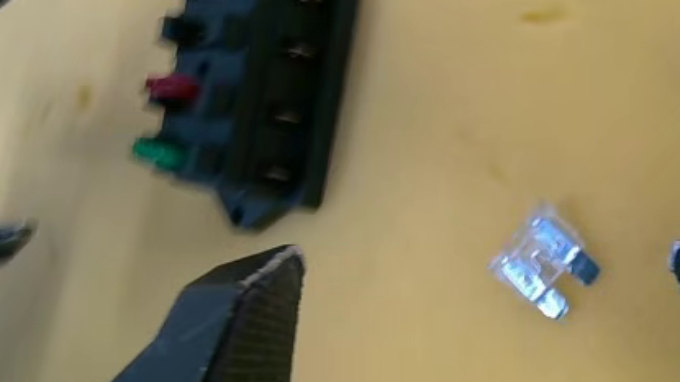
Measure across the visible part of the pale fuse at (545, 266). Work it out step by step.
Physical size ≈ 1.7 cm
Edges: (521, 295), (575, 233)
Apparent size = √((575 − 521)² + (295 − 233)²) = 82 px
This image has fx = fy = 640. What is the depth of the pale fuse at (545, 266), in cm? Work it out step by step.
Depth = focal length × physical size ÷ apparent size = 640 × 1.7 ÷ 82 = 13.3 cm
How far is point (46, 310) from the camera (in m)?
0.27
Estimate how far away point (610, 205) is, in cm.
12.6
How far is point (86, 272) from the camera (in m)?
0.25
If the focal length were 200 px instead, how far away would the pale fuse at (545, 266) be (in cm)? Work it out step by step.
Depth = focal length × physical size ÷ apparent size = 200 × 1.7 ÷ 82 = 4.1 cm
